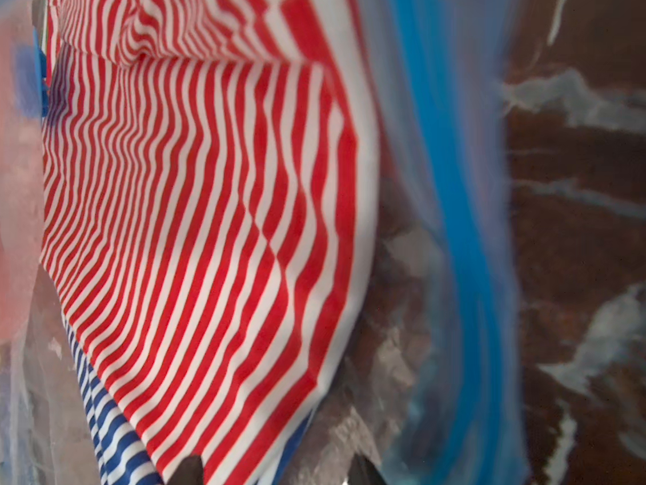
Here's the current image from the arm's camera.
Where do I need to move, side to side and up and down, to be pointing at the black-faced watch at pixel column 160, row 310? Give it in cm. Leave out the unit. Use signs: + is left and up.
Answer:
Not visible.
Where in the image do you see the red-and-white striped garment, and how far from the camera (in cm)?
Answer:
column 209, row 235, 14.8 centimetres
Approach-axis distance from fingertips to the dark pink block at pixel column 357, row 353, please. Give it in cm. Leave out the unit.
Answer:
Not in the image.
